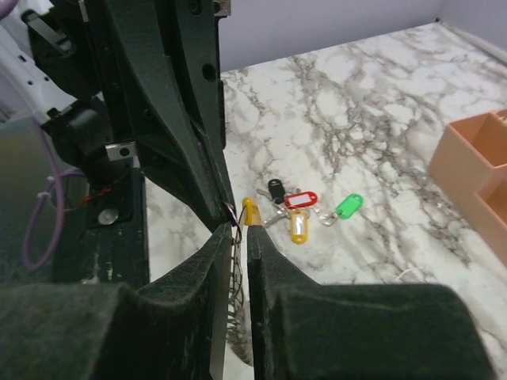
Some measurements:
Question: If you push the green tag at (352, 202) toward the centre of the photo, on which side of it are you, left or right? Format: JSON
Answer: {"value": "right"}

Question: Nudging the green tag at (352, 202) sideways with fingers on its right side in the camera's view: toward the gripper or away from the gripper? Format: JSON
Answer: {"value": "toward the gripper"}

